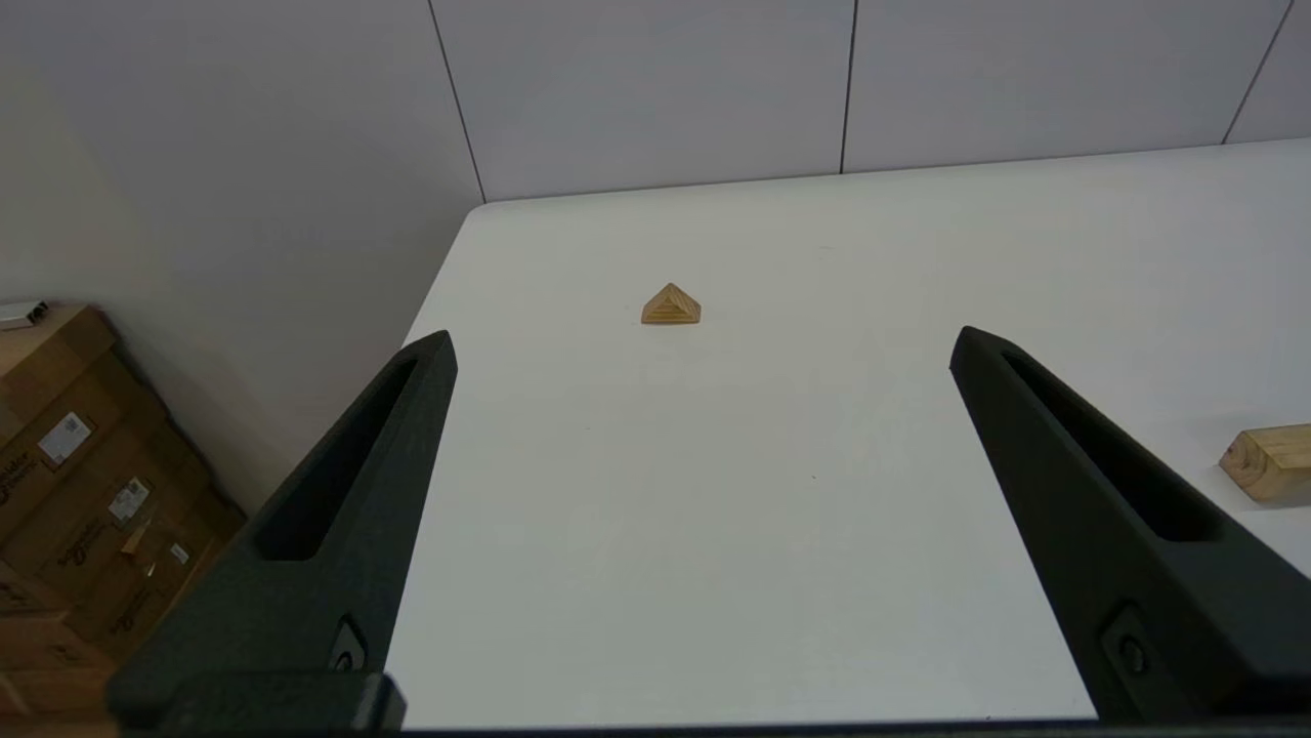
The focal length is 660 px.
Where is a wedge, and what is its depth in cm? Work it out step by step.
Location: (671, 305)
Edge pixels: (646, 303), (699, 303)
Span in the image = 699 - 646 = 53 px
True span ≈ 4.3 cm
Depth = focal length * true span / span in the image = 660 * 4.3 / 53 = 53.5 cm
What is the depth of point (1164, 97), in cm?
67.0
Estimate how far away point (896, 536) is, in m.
0.373
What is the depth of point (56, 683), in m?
0.977
